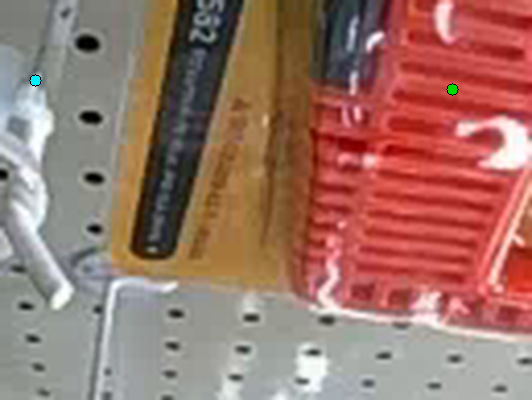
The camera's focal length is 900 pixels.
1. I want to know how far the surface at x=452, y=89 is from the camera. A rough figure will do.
12 centimetres
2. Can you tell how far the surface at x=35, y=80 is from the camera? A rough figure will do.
14 centimetres
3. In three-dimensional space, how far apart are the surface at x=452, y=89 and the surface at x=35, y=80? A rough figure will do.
6 centimetres
